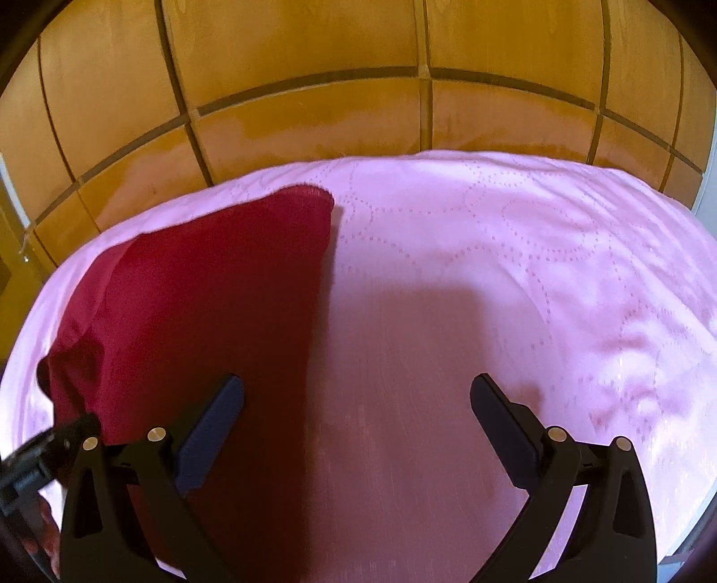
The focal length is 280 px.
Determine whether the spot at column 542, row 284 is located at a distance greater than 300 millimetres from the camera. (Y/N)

N.

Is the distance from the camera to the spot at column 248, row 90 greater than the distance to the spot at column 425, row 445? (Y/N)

Y.

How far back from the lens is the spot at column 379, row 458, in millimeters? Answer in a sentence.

I'd say 127 millimetres.

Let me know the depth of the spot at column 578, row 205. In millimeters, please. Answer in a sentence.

It's about 256 millimetres away.

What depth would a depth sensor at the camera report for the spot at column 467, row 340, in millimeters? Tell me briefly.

Approximately 166 millimetres.

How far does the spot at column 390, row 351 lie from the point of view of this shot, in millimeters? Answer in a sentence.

The spot at column 390, row 351 sits about 167 millimetres away.

